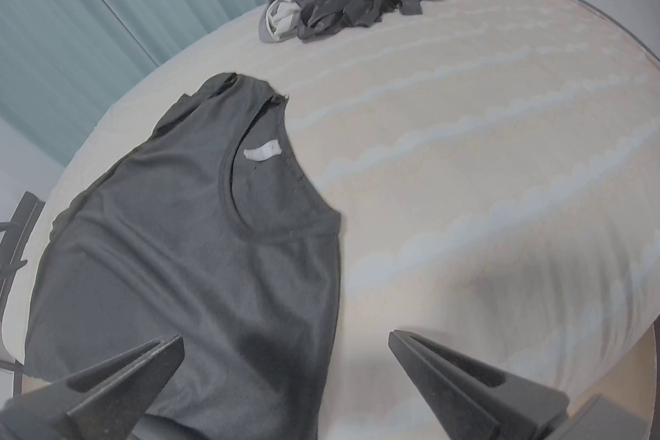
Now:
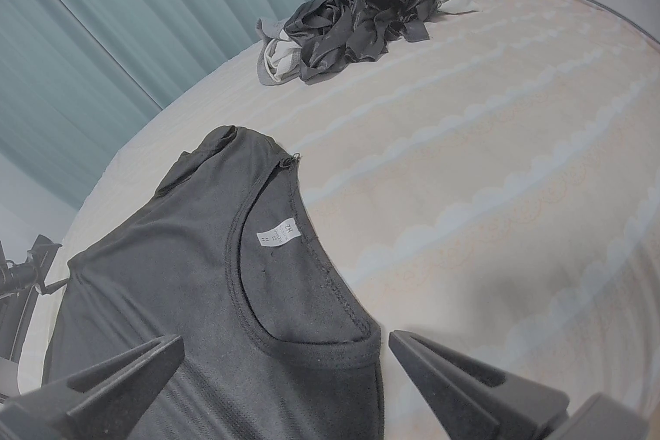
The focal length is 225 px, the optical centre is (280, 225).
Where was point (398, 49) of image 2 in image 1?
[391, 19]
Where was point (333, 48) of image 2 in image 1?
[330, 12]
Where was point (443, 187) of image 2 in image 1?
[405, 121]
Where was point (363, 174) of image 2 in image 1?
[340, 110]
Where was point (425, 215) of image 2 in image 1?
[387, 139]
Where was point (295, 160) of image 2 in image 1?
[284, 100]
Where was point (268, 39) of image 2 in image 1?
[271, 0]
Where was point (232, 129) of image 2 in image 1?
[233, 75]
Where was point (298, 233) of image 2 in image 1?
[279, 150]
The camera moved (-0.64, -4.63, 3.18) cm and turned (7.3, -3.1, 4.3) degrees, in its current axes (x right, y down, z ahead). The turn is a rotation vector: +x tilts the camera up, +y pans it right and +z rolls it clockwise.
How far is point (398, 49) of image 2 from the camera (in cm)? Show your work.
In image 1: (391, 19)
Lens distortion: too large to triangulate
Depth by eye ≈ 26.2 cm
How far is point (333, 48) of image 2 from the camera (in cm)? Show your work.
In image 1: (330, 12)
Lens distortion: too large to triangulate
Depth by eye ≈ 28.3 cm
